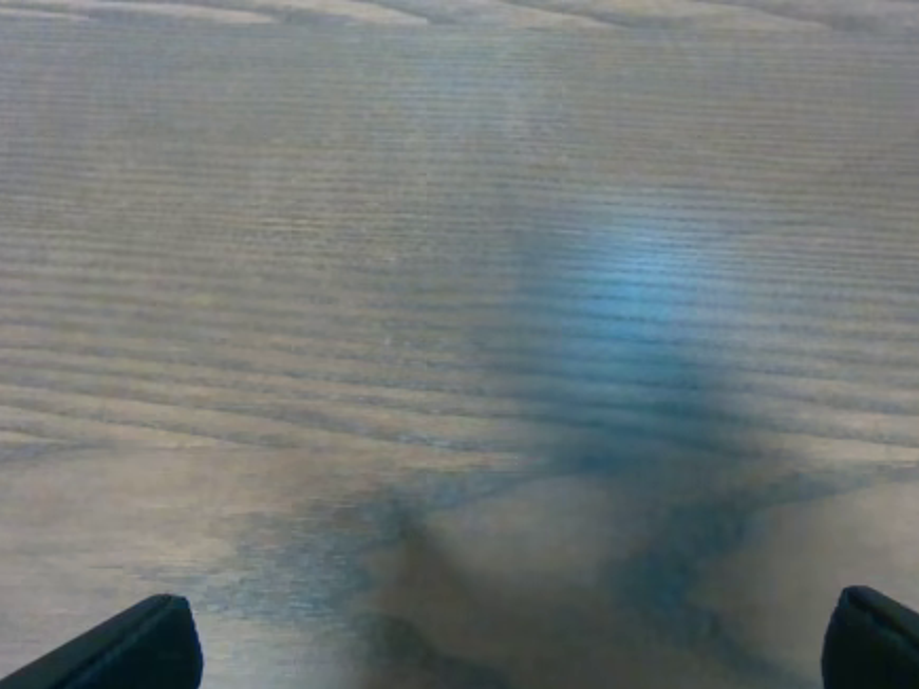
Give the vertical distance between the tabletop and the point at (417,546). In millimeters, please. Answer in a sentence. Measured up from the tabletop, the point at (417,546) is at 0 mm.
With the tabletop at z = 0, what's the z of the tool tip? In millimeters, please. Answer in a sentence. The tool tip's height over the tabletop is 85 mm.
